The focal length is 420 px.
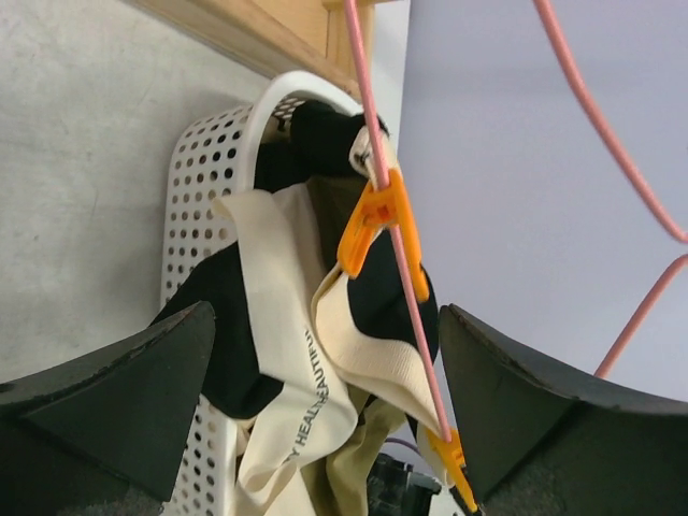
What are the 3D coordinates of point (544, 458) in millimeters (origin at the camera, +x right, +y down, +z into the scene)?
(34, 33, 71)

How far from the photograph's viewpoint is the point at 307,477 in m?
0.28

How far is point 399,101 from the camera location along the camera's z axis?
0.72m

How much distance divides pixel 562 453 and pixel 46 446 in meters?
0.08

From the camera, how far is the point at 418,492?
490mm

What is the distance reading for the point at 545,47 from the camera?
2.294 feet

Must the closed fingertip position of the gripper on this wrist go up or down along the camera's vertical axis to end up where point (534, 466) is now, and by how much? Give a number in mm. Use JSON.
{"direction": "down", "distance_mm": 19}

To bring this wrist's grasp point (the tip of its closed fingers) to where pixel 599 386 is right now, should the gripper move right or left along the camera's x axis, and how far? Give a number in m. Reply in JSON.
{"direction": "right", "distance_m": 0.053}

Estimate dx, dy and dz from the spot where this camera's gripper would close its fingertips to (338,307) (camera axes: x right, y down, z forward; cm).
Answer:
(0.3, 1.0, 10.5)

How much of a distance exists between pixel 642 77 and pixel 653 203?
0.647 feet

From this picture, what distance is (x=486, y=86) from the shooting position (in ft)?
2.43

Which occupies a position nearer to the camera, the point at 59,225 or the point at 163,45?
the point at 59,225

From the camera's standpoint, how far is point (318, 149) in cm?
23.5

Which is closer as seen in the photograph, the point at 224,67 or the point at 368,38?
the point at 224,67

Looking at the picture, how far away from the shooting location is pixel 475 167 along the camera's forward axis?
75.4 centimetres

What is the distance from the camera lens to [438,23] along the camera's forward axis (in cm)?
76.8

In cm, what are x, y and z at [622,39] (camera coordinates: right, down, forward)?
(44.2, -35.1, 65.6)

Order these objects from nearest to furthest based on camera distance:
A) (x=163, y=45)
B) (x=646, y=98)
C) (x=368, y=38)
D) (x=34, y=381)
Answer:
(x=34, y=381)
(x=163, y=45)
(x=368, y=38)
(x=646, y=98)

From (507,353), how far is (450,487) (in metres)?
0.20

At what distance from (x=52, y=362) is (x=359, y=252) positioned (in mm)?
182

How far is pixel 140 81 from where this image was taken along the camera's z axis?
25.7 cm

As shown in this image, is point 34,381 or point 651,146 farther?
point 651,146

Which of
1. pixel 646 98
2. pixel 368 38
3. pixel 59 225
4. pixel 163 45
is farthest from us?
pixel 646 98

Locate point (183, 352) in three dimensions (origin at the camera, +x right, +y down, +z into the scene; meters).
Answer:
(-0.045, 0.025, 0.119)

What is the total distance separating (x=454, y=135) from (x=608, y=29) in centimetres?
28.0

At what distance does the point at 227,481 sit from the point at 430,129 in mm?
698

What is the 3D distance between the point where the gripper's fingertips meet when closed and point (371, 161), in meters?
0.06
